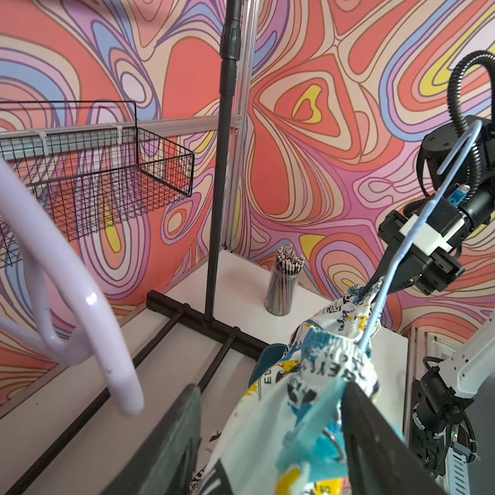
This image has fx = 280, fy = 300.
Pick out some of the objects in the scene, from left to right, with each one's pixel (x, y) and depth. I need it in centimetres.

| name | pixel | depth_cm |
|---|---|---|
| black metal pole | [31, 474] | 43.8 |
| black metal pole | [230, 40] | 43.1 |

